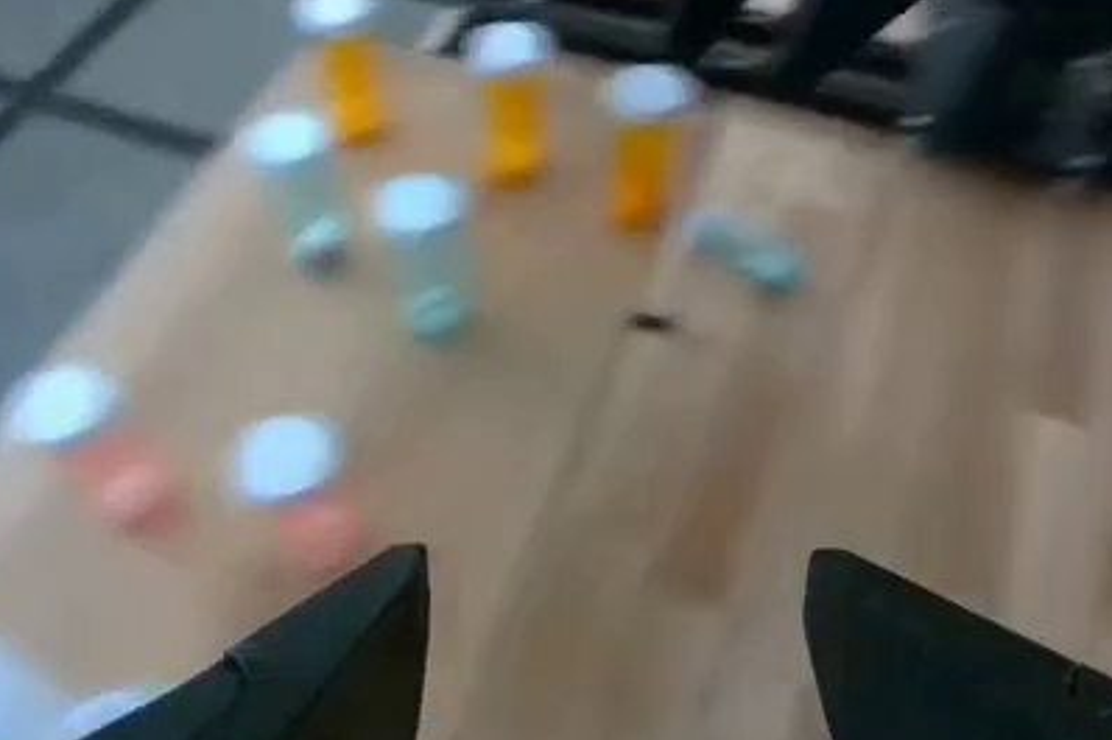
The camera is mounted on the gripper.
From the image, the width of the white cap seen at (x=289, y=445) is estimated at 29 mm.
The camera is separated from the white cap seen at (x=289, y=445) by 246 mm.
